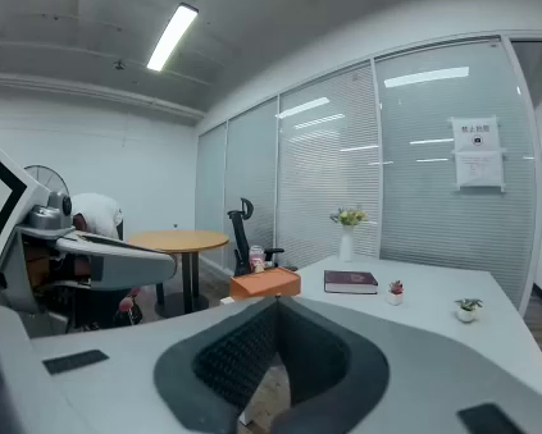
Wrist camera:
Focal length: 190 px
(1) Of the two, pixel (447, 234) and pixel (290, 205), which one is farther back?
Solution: pixel (290, 205)
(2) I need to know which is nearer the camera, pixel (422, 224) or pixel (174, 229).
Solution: pixel (422, 224)
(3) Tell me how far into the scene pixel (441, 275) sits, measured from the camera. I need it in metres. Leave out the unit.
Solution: 0.79
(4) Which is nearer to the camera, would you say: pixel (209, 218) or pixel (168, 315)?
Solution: pixel (168, 315)
